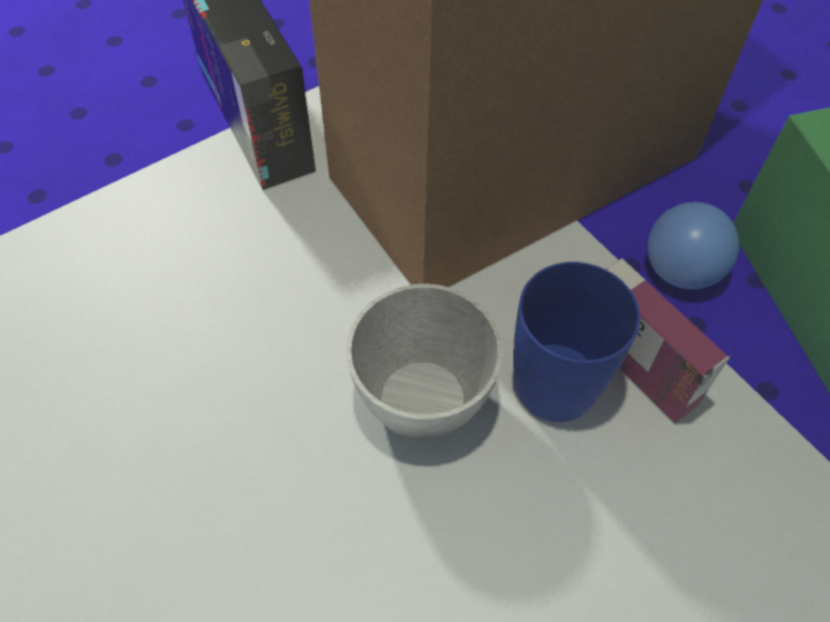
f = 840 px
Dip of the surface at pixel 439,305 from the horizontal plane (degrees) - 82 deg
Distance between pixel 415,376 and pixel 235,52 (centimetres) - 18 centimetres
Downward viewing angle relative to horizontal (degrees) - 57 deg
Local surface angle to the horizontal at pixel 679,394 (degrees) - 90 deg
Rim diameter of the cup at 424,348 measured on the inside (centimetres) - 6 centimetres
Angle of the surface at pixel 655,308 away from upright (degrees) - 90 deg
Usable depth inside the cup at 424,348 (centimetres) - 5 centimetres
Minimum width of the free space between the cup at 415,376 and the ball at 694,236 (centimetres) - 10 centimetres
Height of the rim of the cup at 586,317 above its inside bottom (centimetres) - 6 centimetres
